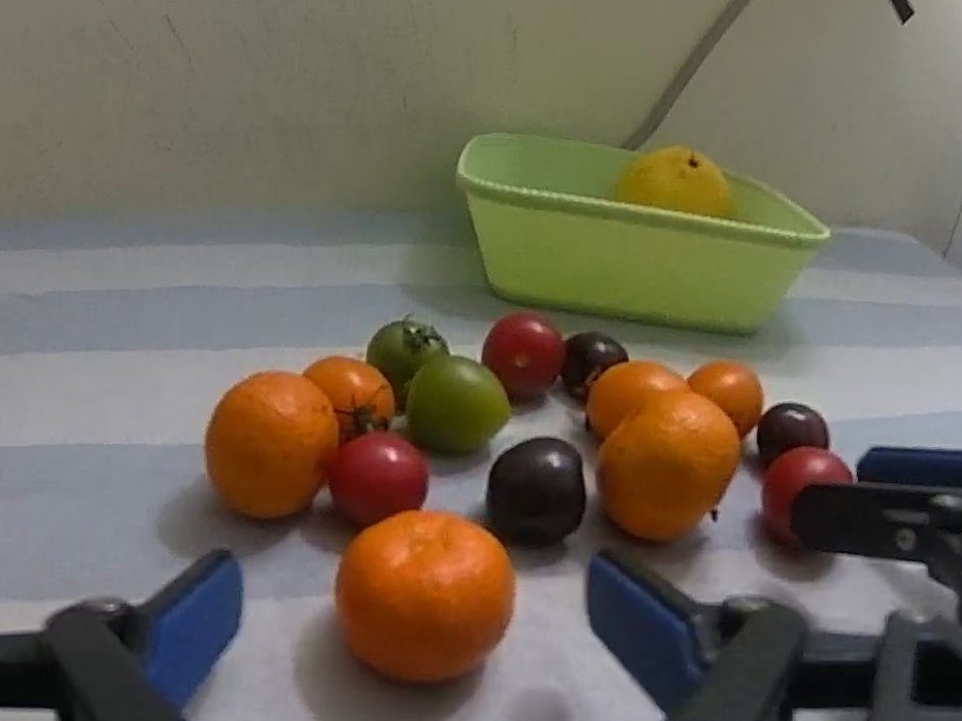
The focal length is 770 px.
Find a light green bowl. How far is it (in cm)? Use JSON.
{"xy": [554, 243], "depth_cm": 31.4}
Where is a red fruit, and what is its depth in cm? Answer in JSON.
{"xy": [806, 467], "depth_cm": 20.0}
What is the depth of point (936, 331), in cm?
37.6
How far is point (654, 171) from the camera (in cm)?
39.5
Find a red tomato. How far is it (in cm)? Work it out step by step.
Pixel: (377, 476)
Opposite edges: (330, 492), (425, 459)
Size in pixels = √((425 − 330)² + (492 − 459)²) = 101 px
Real size ≈ 2.6 cm
Distance = focal length × real size / size in pixels = 770 × 2.6 / 101 = 19.8 cm
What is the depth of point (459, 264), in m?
0.381
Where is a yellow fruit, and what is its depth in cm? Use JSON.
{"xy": [668, 178], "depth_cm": 38.9}
